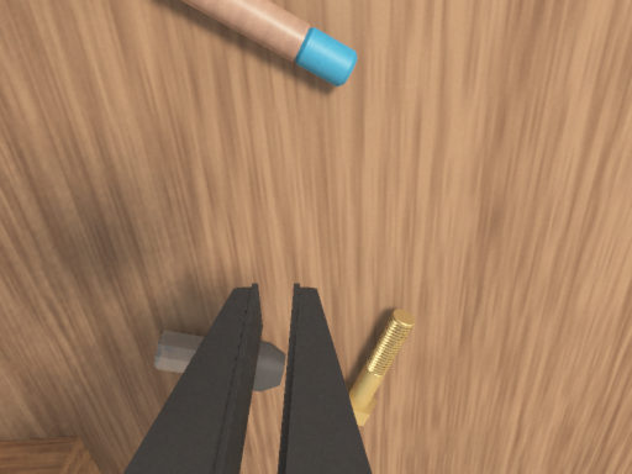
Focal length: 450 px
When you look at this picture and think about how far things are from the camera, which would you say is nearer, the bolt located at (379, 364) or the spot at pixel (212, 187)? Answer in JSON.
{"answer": "spot at pixel (212, 187)"}
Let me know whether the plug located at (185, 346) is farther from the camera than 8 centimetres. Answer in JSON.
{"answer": true}
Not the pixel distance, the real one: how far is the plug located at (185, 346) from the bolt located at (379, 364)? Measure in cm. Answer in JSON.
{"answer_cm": 6.5}
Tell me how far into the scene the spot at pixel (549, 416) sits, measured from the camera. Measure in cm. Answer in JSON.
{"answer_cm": 17.8}
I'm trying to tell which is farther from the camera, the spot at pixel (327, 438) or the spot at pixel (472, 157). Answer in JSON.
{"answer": "spot at pixel (472, 157)"}
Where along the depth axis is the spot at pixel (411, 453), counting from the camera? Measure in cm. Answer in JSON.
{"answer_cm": 19.0}
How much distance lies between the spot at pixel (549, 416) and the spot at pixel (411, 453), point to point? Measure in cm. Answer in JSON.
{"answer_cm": 5.7}
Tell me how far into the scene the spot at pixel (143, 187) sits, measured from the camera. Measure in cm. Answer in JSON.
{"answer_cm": 12.8}
